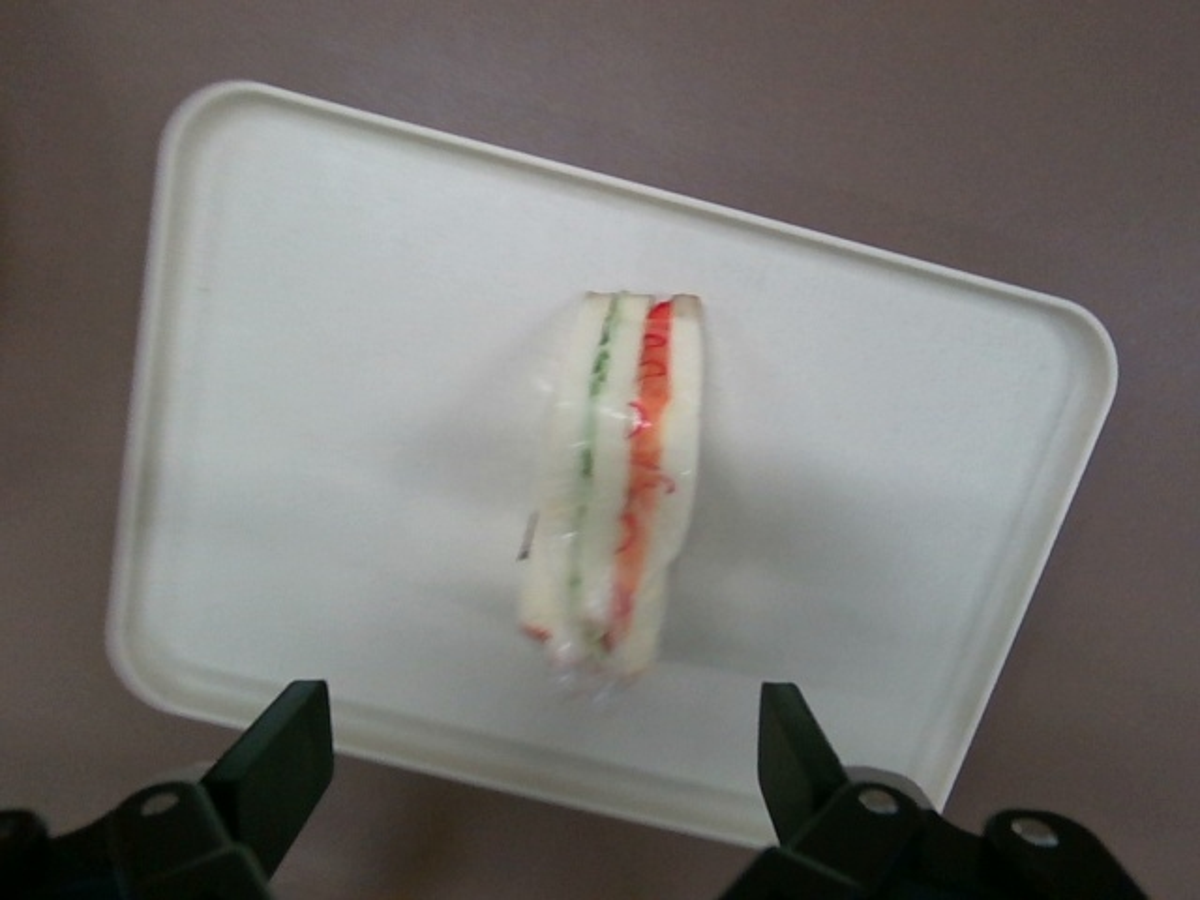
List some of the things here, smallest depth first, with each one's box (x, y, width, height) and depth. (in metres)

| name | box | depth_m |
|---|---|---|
| wrapped sandwich | [519, 292, 182, 389] | 0.240 |
| white plastic tray | [109, 82, 1007, 762] | 0.295 |

